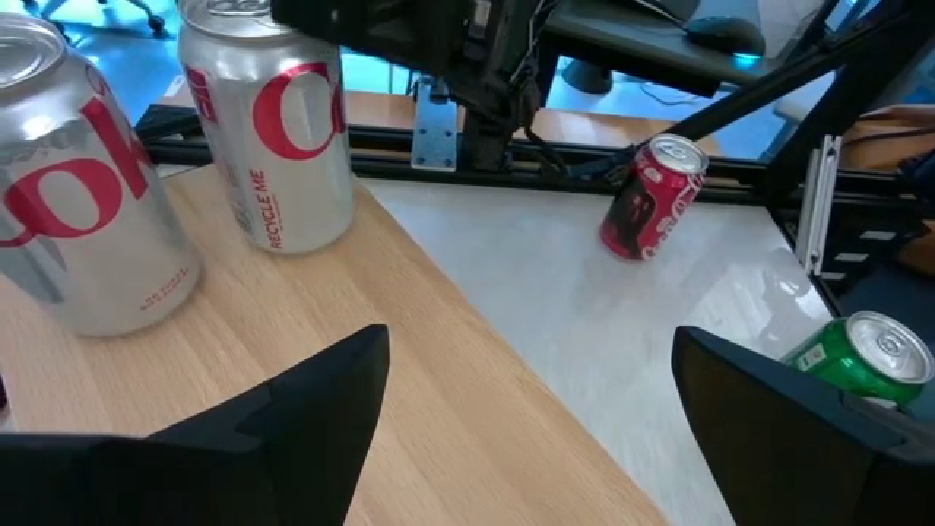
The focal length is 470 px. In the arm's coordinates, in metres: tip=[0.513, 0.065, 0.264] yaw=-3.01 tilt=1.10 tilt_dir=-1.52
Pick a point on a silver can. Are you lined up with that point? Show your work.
Silver can: at (260, 70)
Going straight down, the gripper lands at: (458, 505)
Gap right in the image ~ -0.090 m
Gap up in the image ~ 0.117 m
Image right, in the arm's axes = (cos(yaw), sin(yaw)) = (cos(-3.01), sin(-3.01)) = (-0.991, -0.131)
Image up, in the arm's axes = (-sin(yaw), cos(yaw)) = (0.131, -0.991)
Move = gap right * image right + gap up * image up = -0.090 * (-0.991, -0.131) + 0.117 * (0.131, -0.991) = (0.105, -0.104) m
Target = tip + move = (0.513, 0.065) + (0.105, -0.104) = (0.618, -0.039) m
Length of the move = sqrt(0.105**2 + (-0.104)**2) = 0.148 m
Lined up (within 0.02 m)? 0.148 >= 0.02, so no
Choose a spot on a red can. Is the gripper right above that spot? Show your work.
Red can: at (663, 183)
Going straight down, the gripper lands at: (458, 505)
Gap right in the image ~ 0.181 m
Gap up in the image ~ 0.278 m
Image right, in the arm's axes = (cos(yaw), sin(yaw)) = (cos(-3.01), sin(-3.01)) = (-0.991, -0.131)
Image up, in the arm's axes = (-sin(yaw), cos(yaw)) = (0.131, -0.991)
Move = gap right * image right + gap up * image up = 0.181 * (-0.991, -0.131) + 0.278 * (0.131, -0.991) = (-0.143, -0.299) m
Target = tip + move = (0.513, 0.065) + (-0.143, -0.299) = (0.370, -0.234) m
Length of the move = sqrt((-0.143)**2 + (-0.299)**2) = 0.331 m
Lined up (within 0.02 m)? 0.331 >= 0.02, so no
